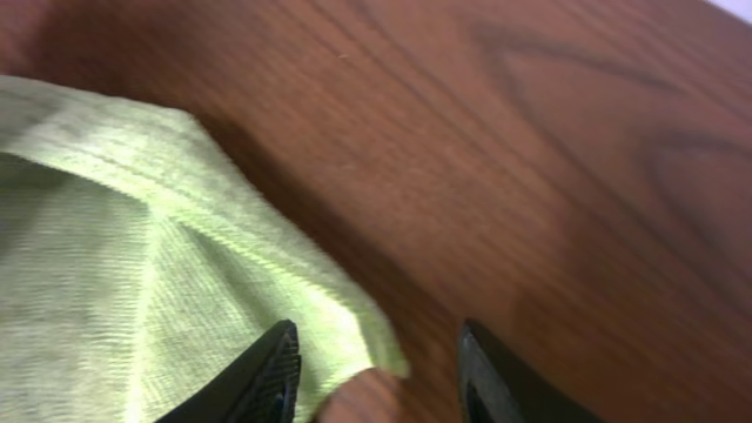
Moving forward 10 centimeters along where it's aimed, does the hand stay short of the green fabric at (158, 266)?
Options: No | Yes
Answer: No
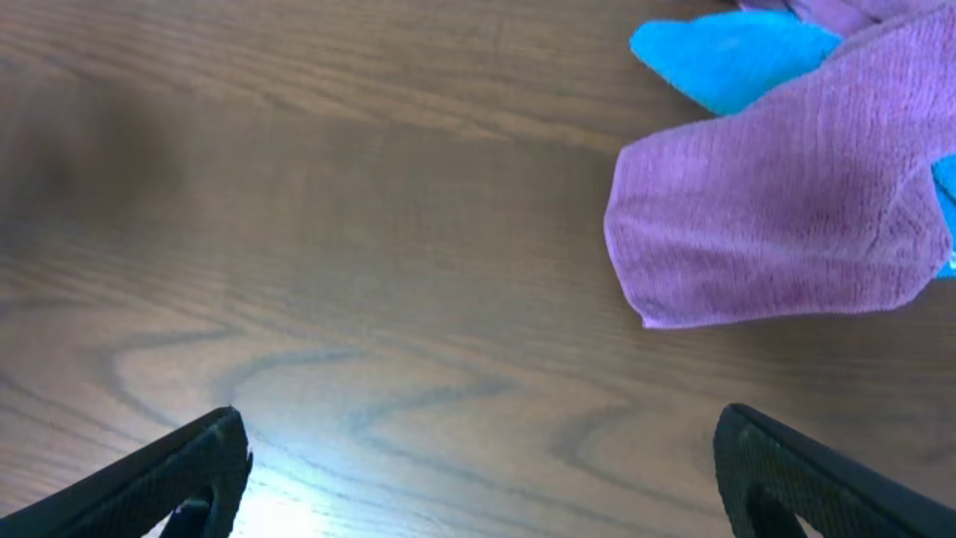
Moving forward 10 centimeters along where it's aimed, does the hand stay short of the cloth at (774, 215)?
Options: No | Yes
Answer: Yes
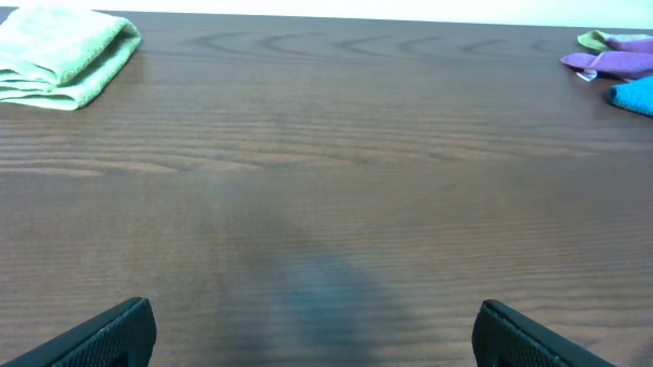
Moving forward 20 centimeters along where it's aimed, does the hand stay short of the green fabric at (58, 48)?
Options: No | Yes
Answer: Yes
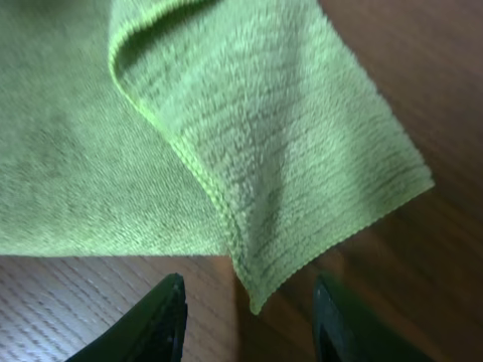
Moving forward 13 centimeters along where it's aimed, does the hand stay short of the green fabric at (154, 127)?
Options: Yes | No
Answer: No
